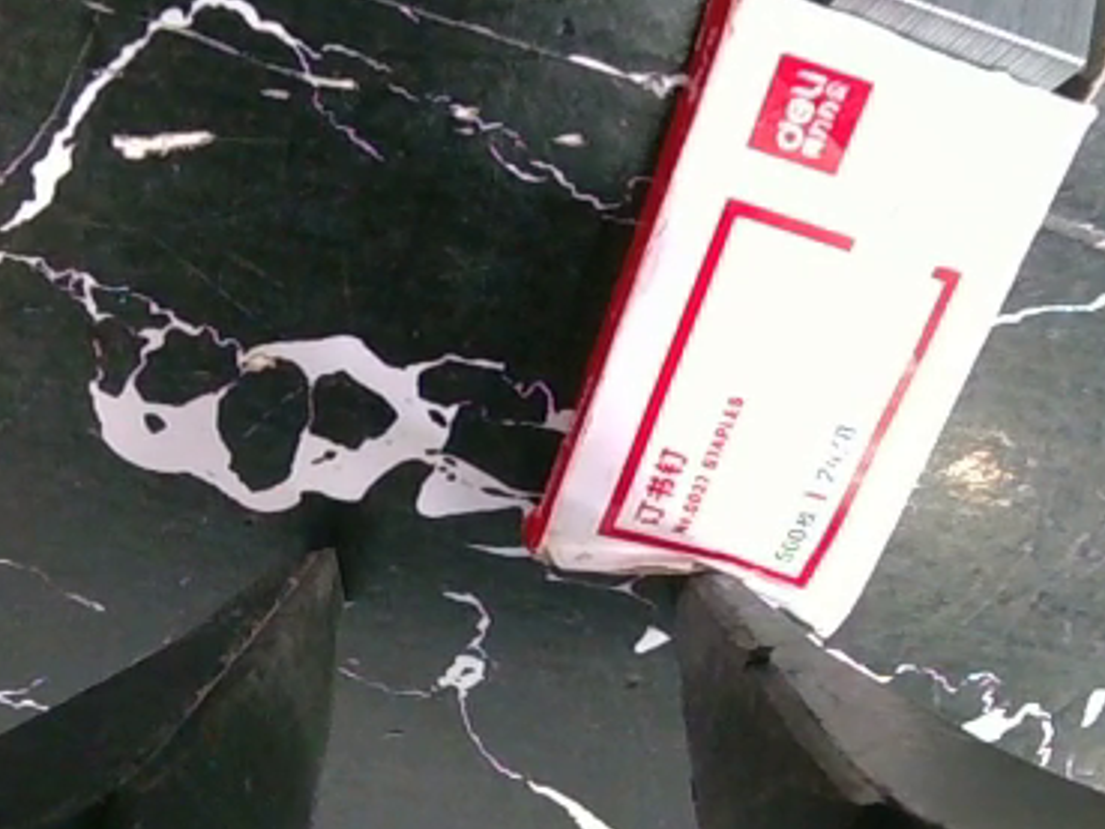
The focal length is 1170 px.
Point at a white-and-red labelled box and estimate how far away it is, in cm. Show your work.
Pixel: (857, 184)
Edge pixels: (694, 75), (1031, 237)
Apparent size = sqrt((1031 - 694)**2 + (237 - 75)**2) = 374 px
Real size ~ 3.9 cm
Depth = focal length * real size / apparent size = 1170 * 3.9 / 374 = 12.2 cm
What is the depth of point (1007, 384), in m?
0.141
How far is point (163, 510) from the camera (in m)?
0.149
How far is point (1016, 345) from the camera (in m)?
0.139
